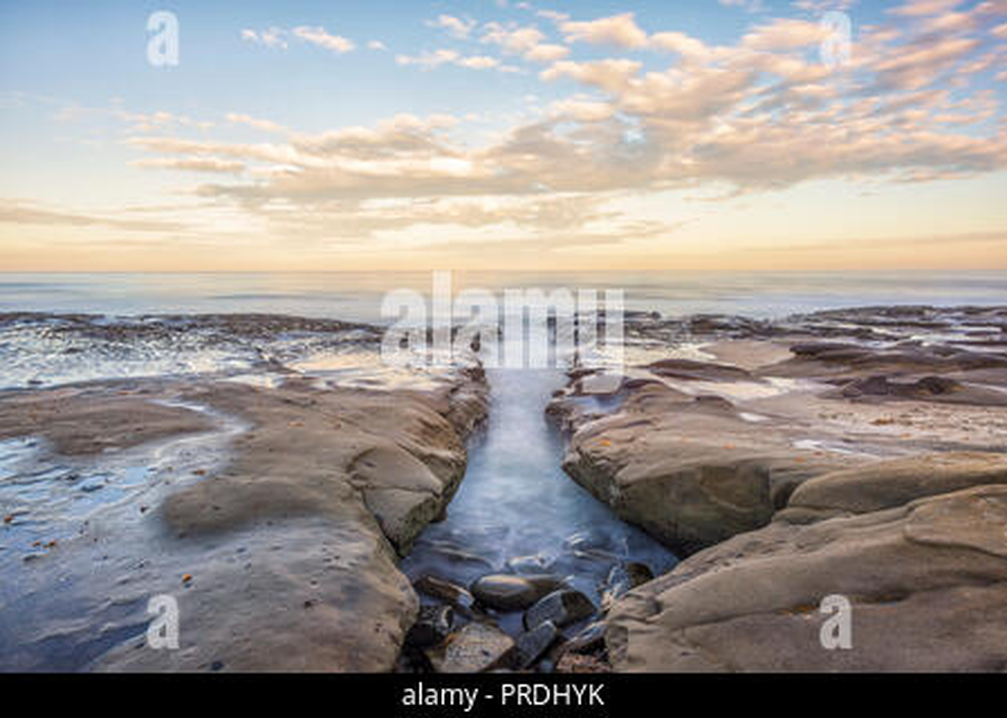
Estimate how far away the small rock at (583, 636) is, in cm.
403.9
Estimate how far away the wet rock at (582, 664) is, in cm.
374.6
